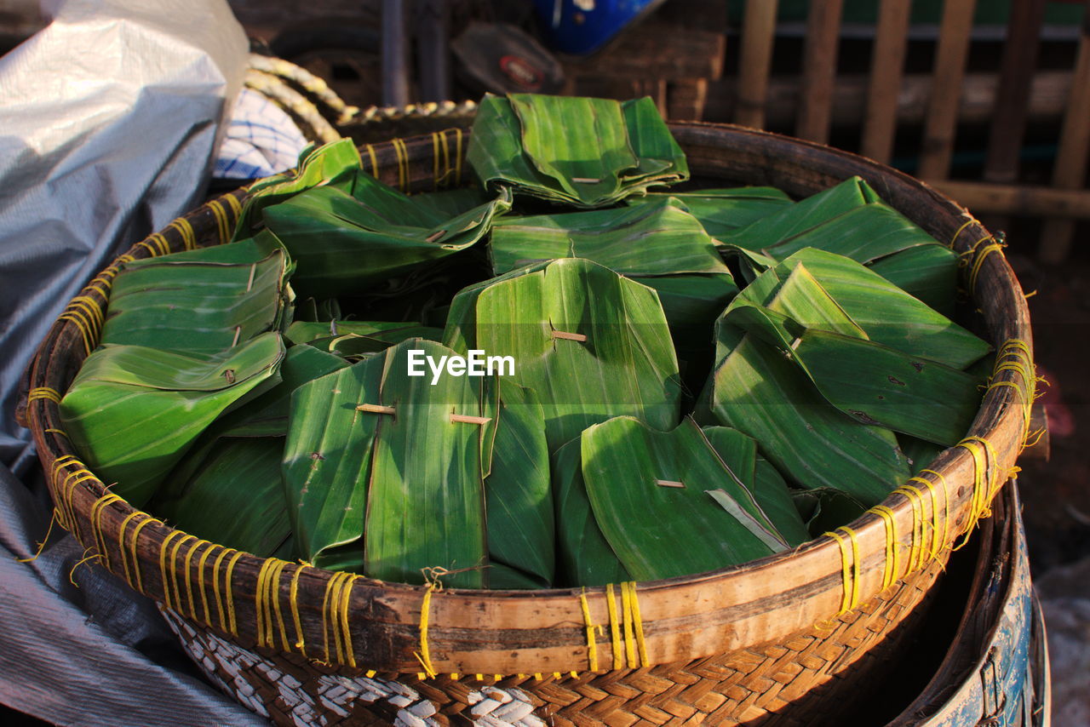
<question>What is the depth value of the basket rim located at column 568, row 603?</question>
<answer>around 721 millimetres</answer>
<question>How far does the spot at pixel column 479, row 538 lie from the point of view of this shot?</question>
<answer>around 791 millimetres</answer>
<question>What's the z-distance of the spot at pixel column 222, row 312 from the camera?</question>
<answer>around 979 millimetres</answer>
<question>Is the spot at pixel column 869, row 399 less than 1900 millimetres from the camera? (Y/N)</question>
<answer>Y</answer>
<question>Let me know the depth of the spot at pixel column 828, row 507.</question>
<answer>around 831 millimetres</answer>
